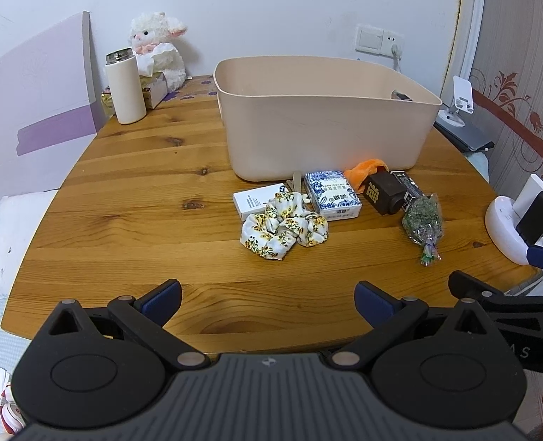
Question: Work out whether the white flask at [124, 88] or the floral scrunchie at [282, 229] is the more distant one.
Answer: white flask

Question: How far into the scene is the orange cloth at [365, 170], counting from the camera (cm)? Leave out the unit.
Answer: 29.6

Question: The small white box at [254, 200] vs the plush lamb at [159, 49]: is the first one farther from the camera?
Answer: nope

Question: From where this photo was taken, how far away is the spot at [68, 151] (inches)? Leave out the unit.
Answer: 24.8

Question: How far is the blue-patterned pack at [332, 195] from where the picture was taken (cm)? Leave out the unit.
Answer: 28.1

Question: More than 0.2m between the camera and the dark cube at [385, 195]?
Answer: yep

